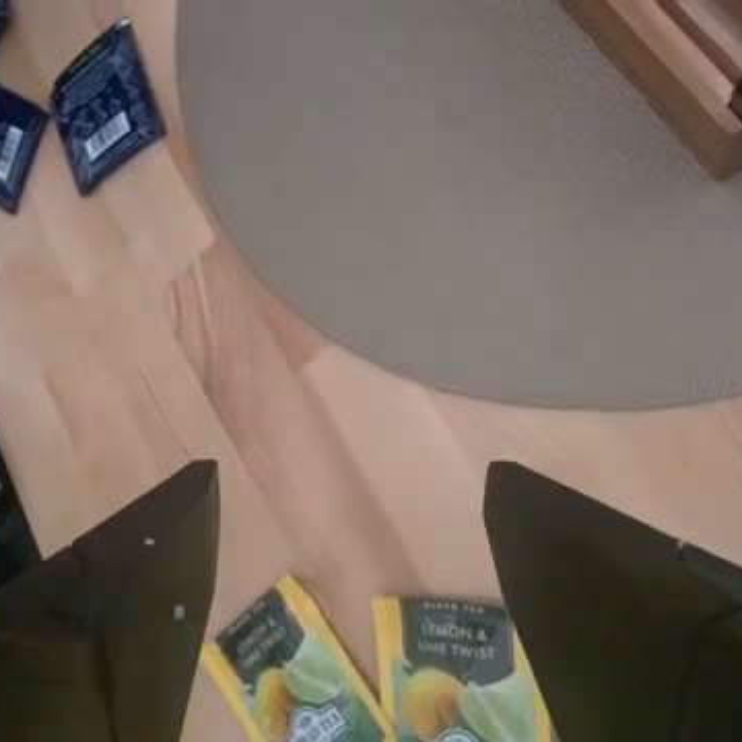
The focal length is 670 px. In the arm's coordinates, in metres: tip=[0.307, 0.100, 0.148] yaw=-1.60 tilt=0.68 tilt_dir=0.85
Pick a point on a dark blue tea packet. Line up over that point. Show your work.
Dark blue tea packet: pixel (104, 102)
Going straight down, the gripper lands at: (555, 447)
Offset right in the picture ≈ -0.224 m
Offset up in the picture ≈ 0.179 m
Picture right, in the arm's axes = (cos(yaw), sin(yaw)) = (cos(-1.60), sin(-1.60)) = (-0.029, -1.000)
Picture up, in the arm's axes = (-sin(yaw), cos(yaw)) = (1.000, -0.029)
Move = offset right · picture right + offset up · picture up = -0.224 · (-0.029, -1.000) + 0.179 · (1.000, -0.029) = (0.185, 0.219) m
New position = tip + move = (0.307, 0.100) + (0.185, 0.219) = (0.492, 0.319) m
Length of the move = √(0.185² + 0.219²) = 0.287 m
Already lined up (within 0.02 m)? 0.287 ≥ 0.02, so no
